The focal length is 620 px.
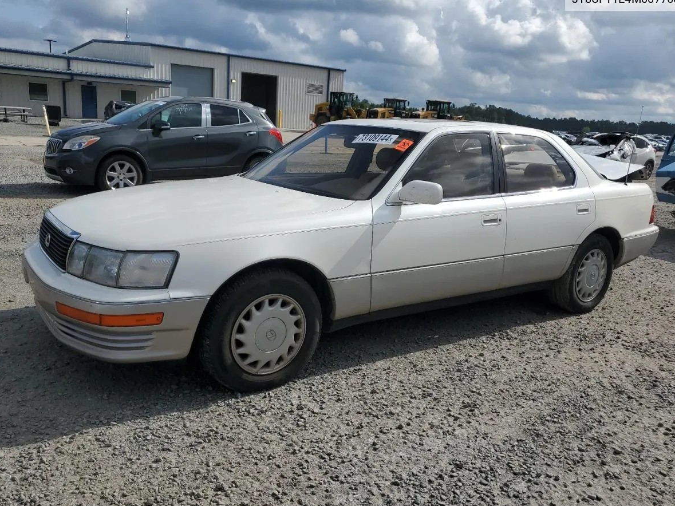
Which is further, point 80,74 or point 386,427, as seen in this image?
point 80,74

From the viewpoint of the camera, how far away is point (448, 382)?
398 centimetres

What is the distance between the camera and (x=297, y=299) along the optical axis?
3.63m

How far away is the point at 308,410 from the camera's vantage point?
3.51 metres

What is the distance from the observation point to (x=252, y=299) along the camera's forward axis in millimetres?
3444

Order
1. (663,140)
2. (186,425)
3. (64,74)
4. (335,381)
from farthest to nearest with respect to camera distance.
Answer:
(663,140)
(64,74)
(335,381)
(186,425)

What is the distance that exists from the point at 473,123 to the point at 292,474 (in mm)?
3199

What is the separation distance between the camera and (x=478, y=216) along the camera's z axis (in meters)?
4.42

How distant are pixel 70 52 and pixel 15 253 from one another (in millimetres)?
56664

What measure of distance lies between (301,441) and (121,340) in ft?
3.52

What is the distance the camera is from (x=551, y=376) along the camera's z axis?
13.7ft

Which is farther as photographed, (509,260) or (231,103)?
(231,103)

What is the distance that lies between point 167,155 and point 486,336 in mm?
6909

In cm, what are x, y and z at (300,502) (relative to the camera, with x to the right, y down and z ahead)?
(-16, 109, 270)

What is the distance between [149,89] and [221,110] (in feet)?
118

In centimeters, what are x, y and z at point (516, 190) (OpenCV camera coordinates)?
(137, -48, 474)

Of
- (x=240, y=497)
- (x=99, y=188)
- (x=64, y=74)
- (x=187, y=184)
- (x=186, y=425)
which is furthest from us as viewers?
(x=64, y=74)

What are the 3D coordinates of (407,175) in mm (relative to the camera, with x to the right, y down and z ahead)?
(474, -522, 4175)

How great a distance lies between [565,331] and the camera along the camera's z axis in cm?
508

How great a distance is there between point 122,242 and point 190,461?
3.84 feet

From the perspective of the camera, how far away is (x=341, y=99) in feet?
133

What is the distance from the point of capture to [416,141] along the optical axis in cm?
433
